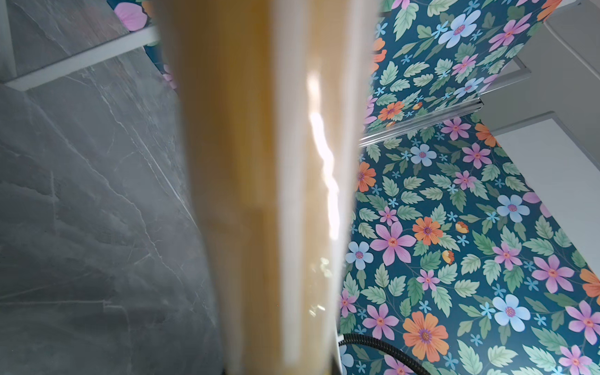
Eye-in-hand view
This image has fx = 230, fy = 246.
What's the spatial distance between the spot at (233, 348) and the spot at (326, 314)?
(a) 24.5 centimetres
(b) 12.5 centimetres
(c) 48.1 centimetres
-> (b) 12.5 centimetres
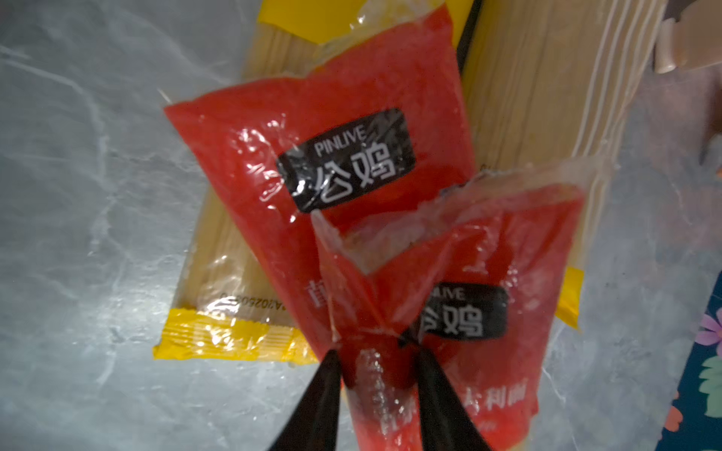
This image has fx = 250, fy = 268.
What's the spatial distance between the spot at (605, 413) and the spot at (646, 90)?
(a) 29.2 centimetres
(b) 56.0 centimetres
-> (a) 29.2 centimetres
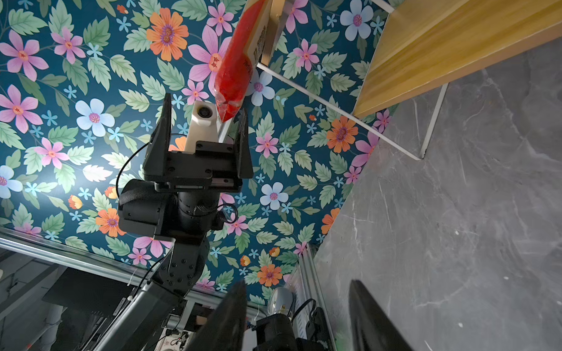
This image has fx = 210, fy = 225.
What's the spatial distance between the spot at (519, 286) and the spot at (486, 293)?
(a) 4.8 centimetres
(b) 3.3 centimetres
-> (b) 3.3 centimetres
